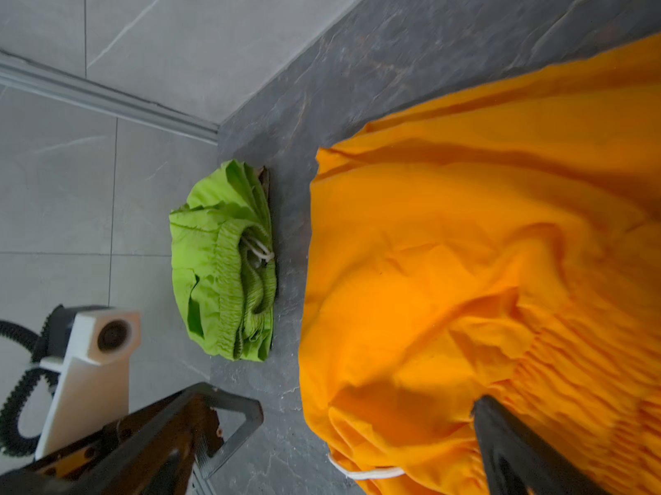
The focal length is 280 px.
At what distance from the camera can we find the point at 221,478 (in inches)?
21.57

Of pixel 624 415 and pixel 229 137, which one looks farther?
pixel 229 137

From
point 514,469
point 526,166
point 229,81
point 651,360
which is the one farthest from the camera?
point 229,81

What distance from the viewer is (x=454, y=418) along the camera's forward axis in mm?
171

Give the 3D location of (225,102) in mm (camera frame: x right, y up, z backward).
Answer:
(-210, 274, -569)

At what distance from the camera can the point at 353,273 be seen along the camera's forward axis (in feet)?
0.791

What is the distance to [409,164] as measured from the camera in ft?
0.646

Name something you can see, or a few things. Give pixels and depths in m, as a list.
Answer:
- orange fabric [474,256]: 0.166 m
- folded green shorts [224,265]: 0.397 m

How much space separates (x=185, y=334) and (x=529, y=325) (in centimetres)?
70.7

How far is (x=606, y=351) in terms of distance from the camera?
117 mm

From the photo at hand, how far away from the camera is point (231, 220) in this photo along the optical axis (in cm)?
39.9

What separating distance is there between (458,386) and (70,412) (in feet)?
0.817

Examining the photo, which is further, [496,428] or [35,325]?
[35,325]

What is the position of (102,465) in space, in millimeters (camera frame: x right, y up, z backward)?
(-52, -47, -66)

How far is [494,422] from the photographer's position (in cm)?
8.1

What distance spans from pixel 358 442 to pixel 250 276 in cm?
25.1

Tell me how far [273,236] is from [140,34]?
0.327 m

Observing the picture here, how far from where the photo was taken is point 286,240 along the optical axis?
39.2cm
